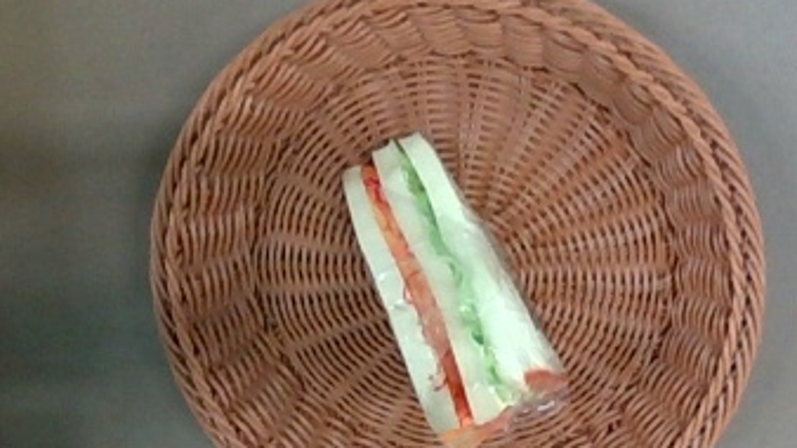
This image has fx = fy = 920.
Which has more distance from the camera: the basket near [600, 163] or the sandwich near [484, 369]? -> The basket
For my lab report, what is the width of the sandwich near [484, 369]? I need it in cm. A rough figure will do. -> 6 cm
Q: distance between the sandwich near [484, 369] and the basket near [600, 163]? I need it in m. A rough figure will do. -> 0.13 m
